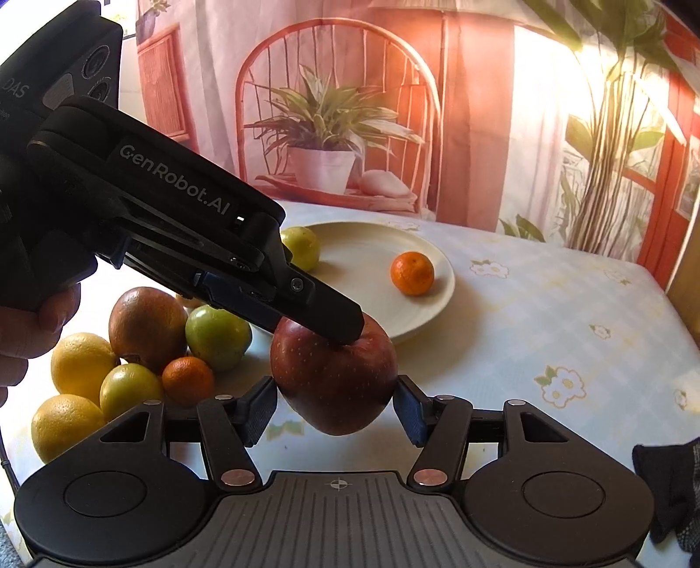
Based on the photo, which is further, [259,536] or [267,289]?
[267,289]

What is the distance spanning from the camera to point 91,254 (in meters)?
0.097

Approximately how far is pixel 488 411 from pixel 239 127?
2.237 feet

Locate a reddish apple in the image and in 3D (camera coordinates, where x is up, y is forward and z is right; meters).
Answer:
(147, 328), at (-0.016, 0.194, -0.126)

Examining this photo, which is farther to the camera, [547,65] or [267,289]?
[547,65]

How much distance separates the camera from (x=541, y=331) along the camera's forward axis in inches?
9.51

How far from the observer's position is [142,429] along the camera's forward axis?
7.4 cm

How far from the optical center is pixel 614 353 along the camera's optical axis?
0.687ft

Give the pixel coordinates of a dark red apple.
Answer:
(335,380)

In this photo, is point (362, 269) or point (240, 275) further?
point (362, 269)

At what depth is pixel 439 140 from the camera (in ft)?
1.496

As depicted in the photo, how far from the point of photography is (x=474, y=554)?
0.037m

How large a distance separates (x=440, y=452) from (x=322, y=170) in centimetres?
57.7

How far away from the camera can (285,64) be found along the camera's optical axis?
463 millimetres

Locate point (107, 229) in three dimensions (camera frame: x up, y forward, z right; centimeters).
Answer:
(2.8, 9.7, -8.4)

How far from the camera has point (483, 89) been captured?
1.233ft

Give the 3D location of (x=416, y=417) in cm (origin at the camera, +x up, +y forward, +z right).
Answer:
(-3.6, 9.9, 2.6)

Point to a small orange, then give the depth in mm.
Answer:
[412,273], 267 mm

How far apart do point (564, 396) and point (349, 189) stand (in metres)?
0.488

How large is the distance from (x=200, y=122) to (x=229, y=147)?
0.101 metres

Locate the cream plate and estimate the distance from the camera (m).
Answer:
(438,289), 0.271 m
